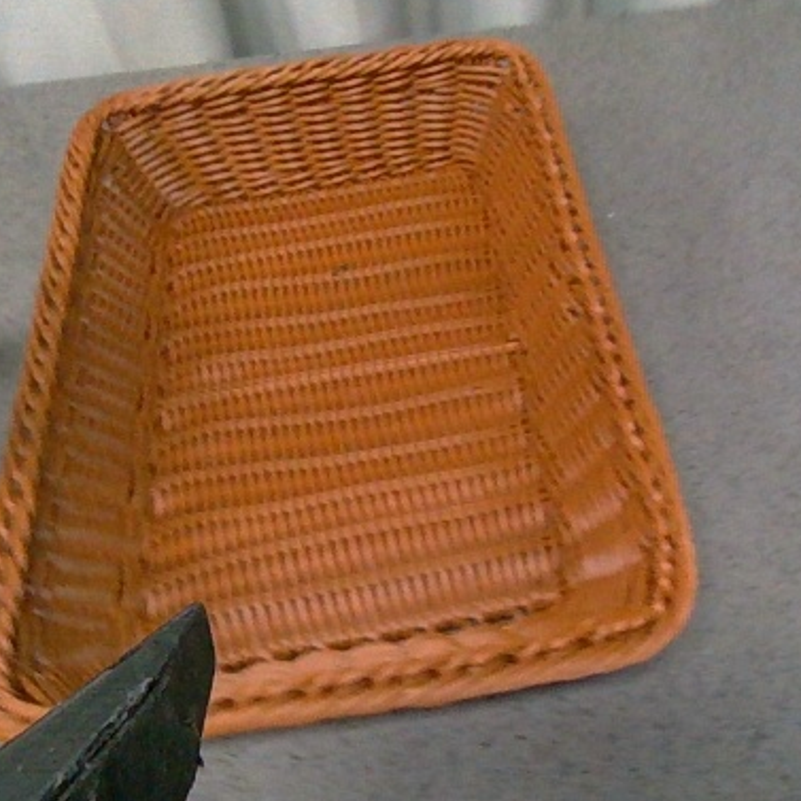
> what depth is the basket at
39 centimetres
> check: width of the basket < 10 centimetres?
no
